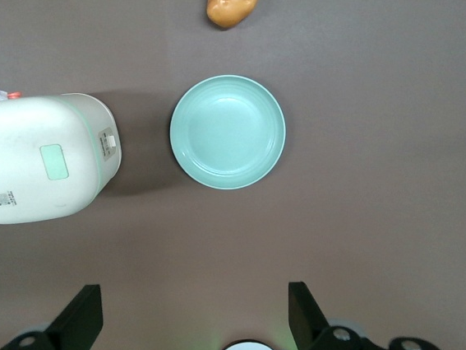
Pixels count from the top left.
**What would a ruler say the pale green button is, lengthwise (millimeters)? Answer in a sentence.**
In real life, the pale green button is about 44 millimetres long.

